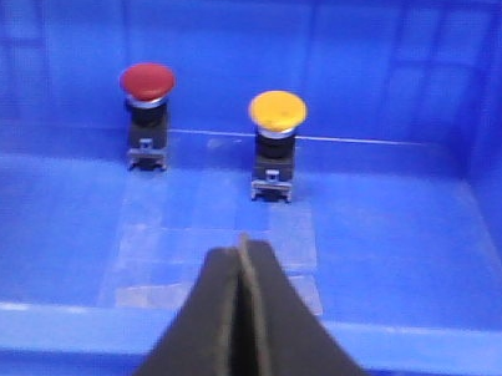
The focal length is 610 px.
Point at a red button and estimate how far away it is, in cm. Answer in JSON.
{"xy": [146, 81], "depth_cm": 40.9}
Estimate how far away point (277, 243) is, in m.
0.394
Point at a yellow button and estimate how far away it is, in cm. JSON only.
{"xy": [278, 110], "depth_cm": 39.1}
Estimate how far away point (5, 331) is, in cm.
17.1
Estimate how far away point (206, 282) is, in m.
0.097
